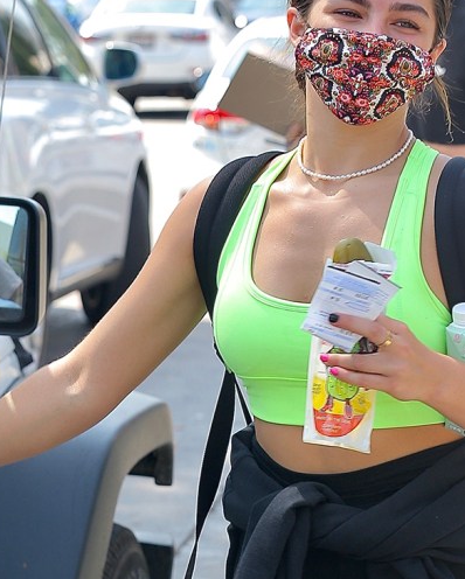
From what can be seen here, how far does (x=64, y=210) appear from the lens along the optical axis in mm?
16887

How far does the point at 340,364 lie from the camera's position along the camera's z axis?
411cm

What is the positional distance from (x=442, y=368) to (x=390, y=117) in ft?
2.21

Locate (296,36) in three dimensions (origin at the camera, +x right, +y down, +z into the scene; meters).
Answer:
(0.10, -0.38, 4.96)

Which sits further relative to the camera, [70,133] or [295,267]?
[70,133]

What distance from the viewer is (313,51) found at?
4730mm

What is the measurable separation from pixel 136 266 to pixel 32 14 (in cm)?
328

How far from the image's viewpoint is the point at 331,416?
168 inches

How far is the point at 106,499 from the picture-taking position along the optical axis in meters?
6.09

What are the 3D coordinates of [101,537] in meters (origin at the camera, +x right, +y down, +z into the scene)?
(-0.24, 0.45, 6.04)

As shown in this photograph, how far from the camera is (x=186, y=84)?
4751 centimetres

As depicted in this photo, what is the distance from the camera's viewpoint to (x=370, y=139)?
4775 millimetres

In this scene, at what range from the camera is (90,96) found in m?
18.2

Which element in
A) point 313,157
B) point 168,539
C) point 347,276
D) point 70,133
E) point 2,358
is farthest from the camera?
point 70,133

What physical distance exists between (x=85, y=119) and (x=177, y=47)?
3291 cm

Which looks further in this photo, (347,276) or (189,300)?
(189,300)

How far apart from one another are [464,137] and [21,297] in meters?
3.72

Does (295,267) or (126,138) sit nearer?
(295,267)

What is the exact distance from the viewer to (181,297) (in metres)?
5.06

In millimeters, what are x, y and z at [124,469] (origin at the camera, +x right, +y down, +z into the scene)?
(-209, 348, 6381)

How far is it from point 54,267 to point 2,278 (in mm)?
10453

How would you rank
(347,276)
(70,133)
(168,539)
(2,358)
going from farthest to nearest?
(70,133), (168,539), (2,358), (347,276)

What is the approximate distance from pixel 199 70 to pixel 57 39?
32.2 meters
